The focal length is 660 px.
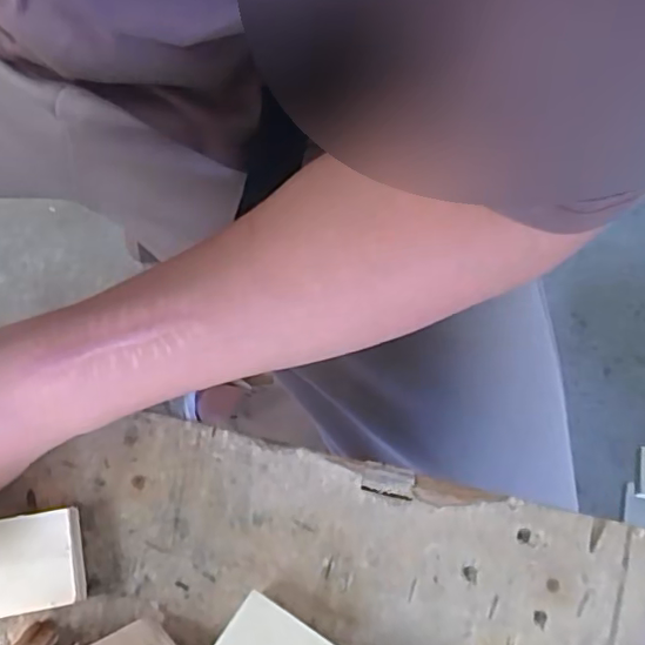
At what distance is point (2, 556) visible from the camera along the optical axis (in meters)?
0.272

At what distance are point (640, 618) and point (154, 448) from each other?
0.230 m

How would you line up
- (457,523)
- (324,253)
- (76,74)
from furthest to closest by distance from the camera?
1. (76,74)
2. (457,523)
3. (324,253)

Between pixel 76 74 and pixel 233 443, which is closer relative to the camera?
pixel 233 443

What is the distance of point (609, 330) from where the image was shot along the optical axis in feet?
3.522

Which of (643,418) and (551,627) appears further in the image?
(643,418)

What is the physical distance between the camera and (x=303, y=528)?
0.293 m

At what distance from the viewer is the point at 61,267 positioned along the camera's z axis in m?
1.025

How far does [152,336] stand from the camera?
0.260 meters

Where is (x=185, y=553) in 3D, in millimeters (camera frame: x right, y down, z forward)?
(-63, 105, 289)

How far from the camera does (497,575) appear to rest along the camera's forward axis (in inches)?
11.28

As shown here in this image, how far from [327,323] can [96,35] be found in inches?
7.95

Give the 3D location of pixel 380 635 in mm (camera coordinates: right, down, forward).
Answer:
(26, 139, 281)

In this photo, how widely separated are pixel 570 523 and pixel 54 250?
938mm

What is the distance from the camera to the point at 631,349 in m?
1.017

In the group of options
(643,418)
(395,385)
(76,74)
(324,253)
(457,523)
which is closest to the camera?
(324,253)

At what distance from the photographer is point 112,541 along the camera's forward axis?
11.38 inches

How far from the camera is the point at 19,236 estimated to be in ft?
3.431

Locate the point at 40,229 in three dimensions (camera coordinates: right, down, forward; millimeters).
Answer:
(-447, -145, 1052)

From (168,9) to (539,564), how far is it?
29.9 cm

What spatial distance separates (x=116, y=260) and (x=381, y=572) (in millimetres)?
840

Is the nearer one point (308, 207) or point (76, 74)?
point (308, 207)

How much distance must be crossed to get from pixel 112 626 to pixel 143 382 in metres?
0.113
